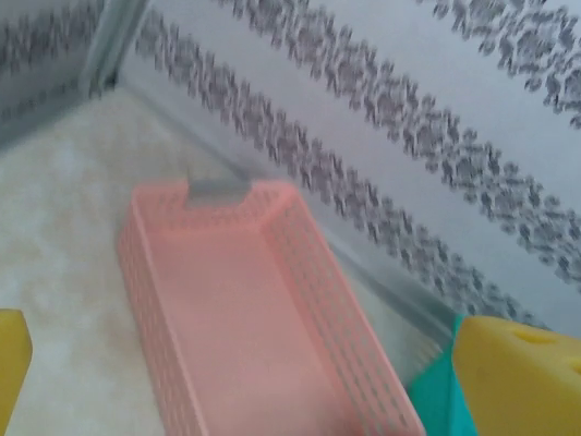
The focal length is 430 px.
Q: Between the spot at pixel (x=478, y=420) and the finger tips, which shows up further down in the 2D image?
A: the spot at pixel (x=478, y=420)
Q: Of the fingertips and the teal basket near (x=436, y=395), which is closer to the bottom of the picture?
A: the teal basket near (x=436, y=395)
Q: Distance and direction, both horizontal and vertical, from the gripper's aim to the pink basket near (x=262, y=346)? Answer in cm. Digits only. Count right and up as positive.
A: [+2.1, -27.7]
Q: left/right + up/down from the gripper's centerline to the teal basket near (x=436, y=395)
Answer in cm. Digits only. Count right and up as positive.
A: [+20.2, -32.4]
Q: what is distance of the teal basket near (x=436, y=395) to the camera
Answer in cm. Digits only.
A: 44.0
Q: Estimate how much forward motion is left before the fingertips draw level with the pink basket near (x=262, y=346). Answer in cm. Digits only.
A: 25.1
